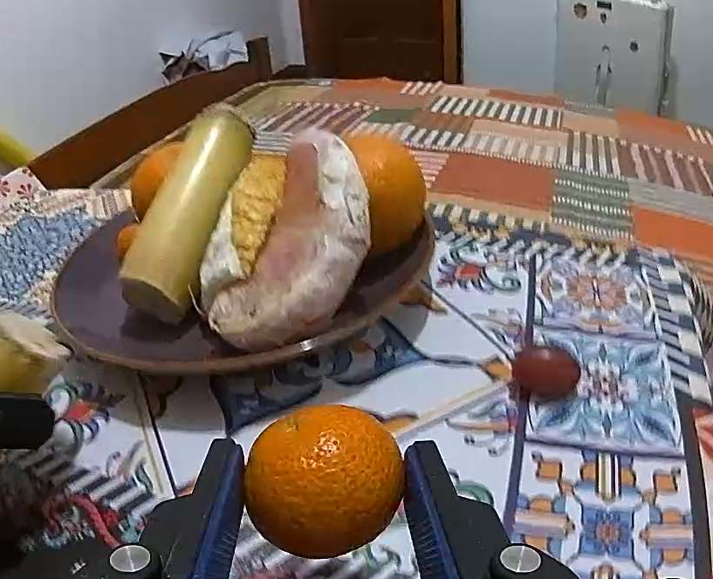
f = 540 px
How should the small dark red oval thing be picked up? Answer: Gently, so it isn't squashed
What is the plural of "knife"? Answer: Knives
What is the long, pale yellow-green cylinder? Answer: It looks like a cut piece of sugarcane.
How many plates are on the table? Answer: Just one
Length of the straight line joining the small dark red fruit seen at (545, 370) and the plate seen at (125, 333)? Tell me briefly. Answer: Roughly 18.0 centimeters in a straight line.
